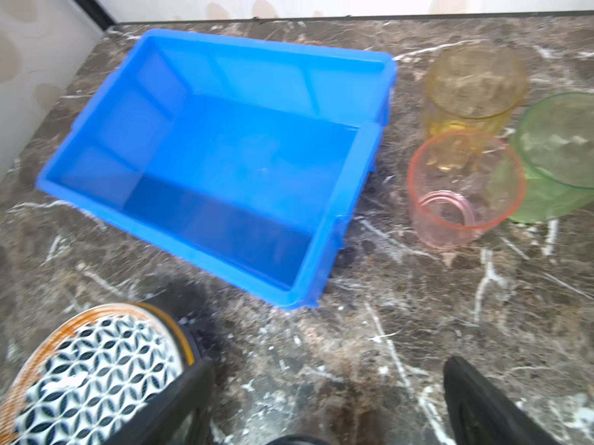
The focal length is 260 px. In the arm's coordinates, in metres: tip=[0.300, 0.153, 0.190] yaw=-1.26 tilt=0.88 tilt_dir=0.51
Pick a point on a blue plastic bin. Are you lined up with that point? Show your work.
Blue plastic bin: at (216, 151)
Going straight down, the gripper lands at: (368, 351)
Error right in the picture ~ -0.207 m
Error up in the picture ~ 0.254 m
Picture right, in the arm's axes = (cos(yaw), sin(yaw)) = (cos(-1.26), sin(-1.26)) = (0.306, -0.952)
Picture up, in the arm's axes = (-sin(yaw), cos(yaw)) = (0.952, 0.306)
Move = error right * picture right + error up * picture up = -0.207 * (0.306, -0.952) + 0.254 * (0.952, 0.306) = (0.178, 0.275) m
Goal = tip + move = (0.300, 0.153) + (0.178, 0.275) = (0.478, 0.428) m
Distance to move = sqrt(0.178**2 + 0.275**2) = 0.328 m
Lined up (within 0.02 m)? 0.328 >= 0.02, so no
